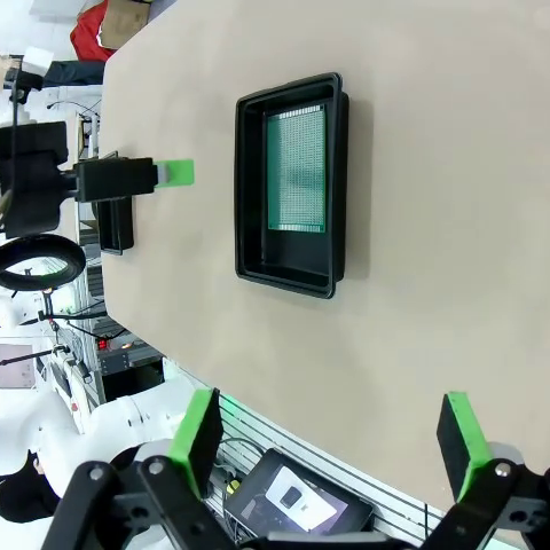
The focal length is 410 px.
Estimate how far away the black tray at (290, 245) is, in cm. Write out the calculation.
Actual size ≈ 19.2 cm
Opposite edges: (287, 289), (293, 83)
Size in the image = sqrt((293 - 287)^2 + (289 - 83)^2) = 206 px
Depth = focal length * actual size / size in the image = 410 * 19.2 / 206 = 38.2 cm
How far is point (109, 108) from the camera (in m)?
0.734
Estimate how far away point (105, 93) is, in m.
0.746
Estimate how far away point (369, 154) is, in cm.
33.1
